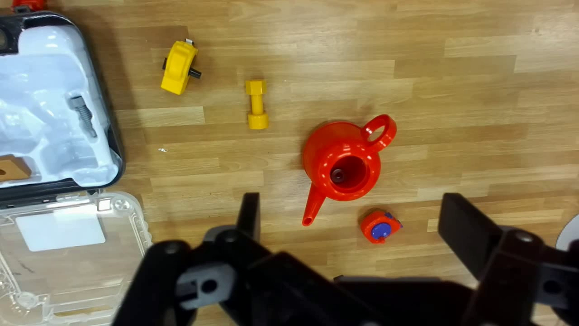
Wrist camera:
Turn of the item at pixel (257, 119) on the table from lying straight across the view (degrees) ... 90 deg
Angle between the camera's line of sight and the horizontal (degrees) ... 66 deg
